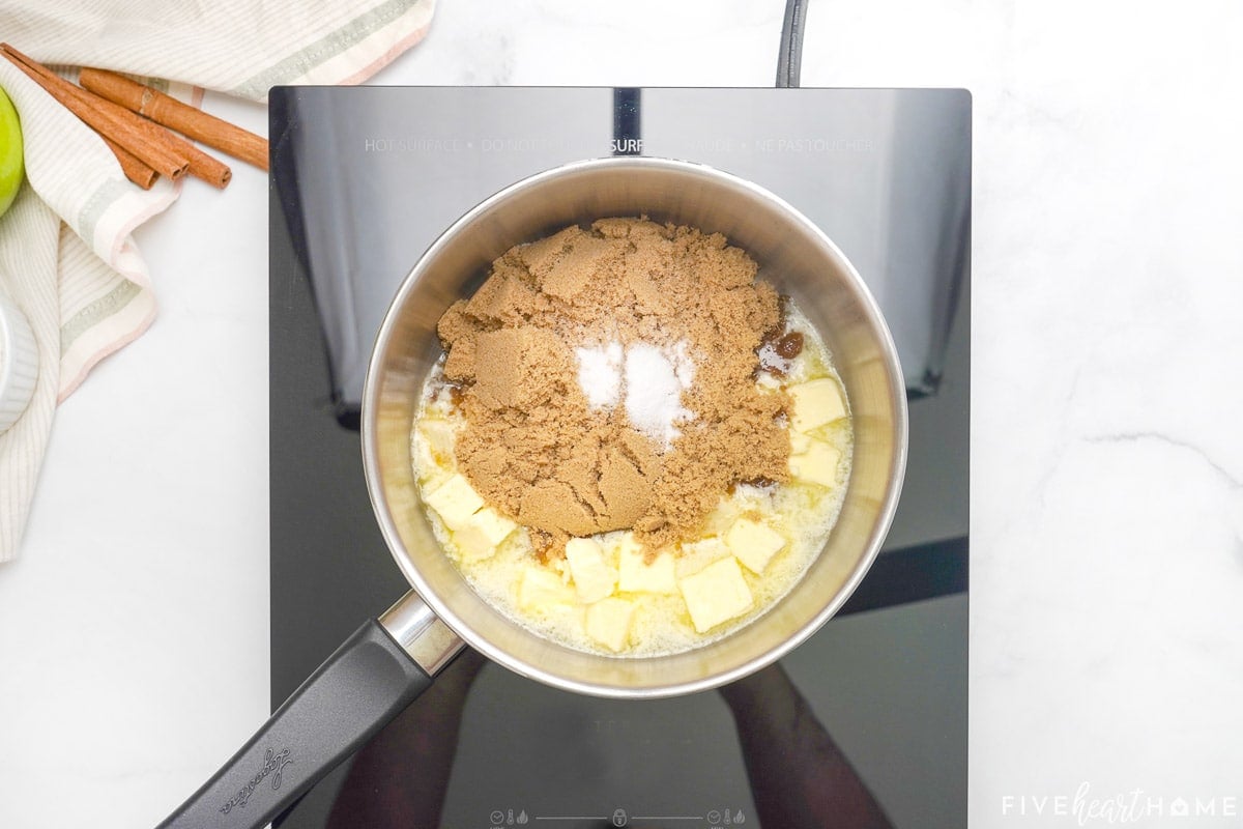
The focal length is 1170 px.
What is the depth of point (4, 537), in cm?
50.9
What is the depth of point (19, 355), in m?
0.49
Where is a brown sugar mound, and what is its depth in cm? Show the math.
Location: (629, 388)
Edges: (460, 435), (778, 325)
Span in pixels = √((778 - 460)² + (435 - 325)²) = 336 px
Actual span ≈ 12.9 cm
Distance from the camera = focal length × actual span / span in pixels = 1170 × 12.9 / 336 = 44.9 cm
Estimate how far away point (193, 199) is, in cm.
51.6
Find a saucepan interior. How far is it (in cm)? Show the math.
Location: (781, 266)
Edges: (363, 426), (903, 390)
Span in pixels = √((903 - 363)² + (426 - 390)²) = 541 px
Actual span ≈ 19.9 cm
Distance from the camera = focal length × actual span / span in pixels = 1170 × 19.9 / 541 = 43.0 cm
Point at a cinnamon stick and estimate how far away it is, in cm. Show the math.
Location: (175, 114)
Edges: (81, 73), (265, 154)
Span in pixels = √((265 - 81)² + (154 - 73)²) = 201 px
Actual span ≈ 8.8 cm
Distance from the camera = focal length × actual span / span in pixels = 1170 × 8.8 / 201 = 51.2 cm
